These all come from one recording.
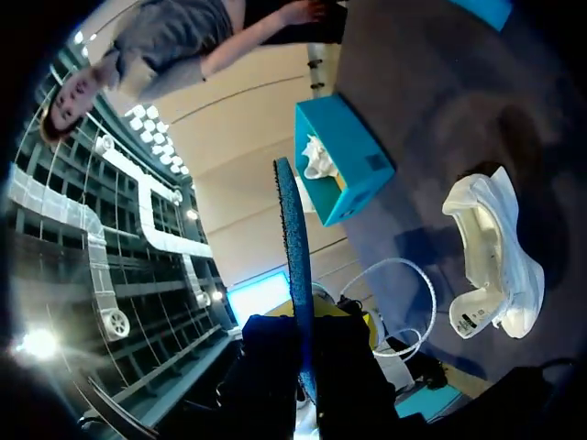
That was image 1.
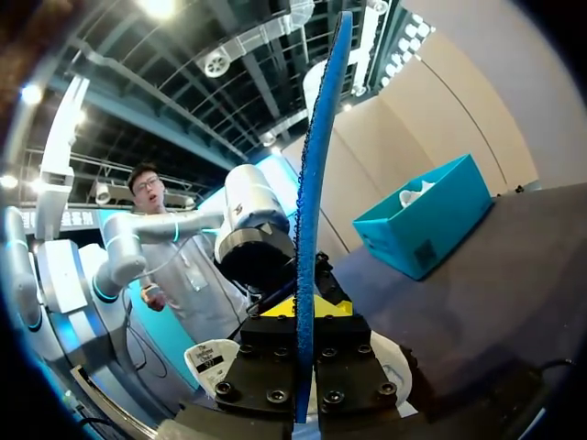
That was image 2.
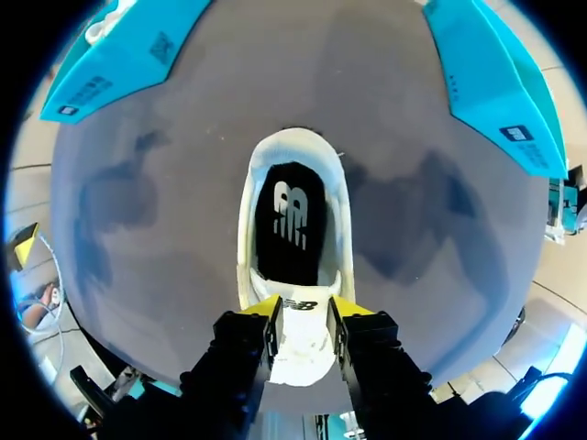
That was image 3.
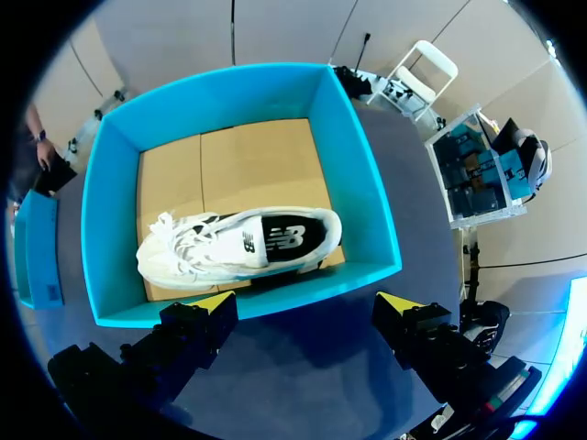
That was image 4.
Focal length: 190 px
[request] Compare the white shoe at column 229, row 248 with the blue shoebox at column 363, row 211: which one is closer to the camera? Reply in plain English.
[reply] The white shoe is the nearer one.
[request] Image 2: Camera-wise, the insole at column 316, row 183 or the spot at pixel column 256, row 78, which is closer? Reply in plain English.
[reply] The insole at column 316, row 183 sits closer.
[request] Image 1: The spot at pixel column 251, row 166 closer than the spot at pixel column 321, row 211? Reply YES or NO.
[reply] NO
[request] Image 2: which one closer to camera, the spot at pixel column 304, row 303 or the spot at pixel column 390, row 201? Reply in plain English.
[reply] The spot at pixel column 304, row 303 is closest.
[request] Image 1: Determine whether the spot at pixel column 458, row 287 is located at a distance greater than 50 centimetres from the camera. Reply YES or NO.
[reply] NO
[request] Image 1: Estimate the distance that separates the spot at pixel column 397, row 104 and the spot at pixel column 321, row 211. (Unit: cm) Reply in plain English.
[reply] That's roughly 51.3 centimetres.
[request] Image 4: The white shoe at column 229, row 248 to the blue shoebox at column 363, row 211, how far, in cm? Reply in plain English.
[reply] Looks like 16.3 centimetres.
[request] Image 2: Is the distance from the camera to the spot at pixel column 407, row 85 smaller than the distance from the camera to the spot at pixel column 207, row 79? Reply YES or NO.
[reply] YES
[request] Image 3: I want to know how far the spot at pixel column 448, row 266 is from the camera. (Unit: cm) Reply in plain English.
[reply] It's about 23.0 centimetres away.
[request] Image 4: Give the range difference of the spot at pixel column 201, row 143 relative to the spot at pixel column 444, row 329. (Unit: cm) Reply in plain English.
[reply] by 23.7 centimetres
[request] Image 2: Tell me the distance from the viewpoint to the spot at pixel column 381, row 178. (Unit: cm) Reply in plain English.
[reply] The spot at pixel column 381, row 178 sits about 195.7 centimetres away.
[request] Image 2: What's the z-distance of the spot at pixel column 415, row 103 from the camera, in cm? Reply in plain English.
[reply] About 157.4 centimetres.
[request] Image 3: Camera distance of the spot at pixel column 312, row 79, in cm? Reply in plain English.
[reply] 17.5 centimetres from the camera.
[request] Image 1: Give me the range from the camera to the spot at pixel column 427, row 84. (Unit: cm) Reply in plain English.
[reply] I'd say 21.3 centimetres.
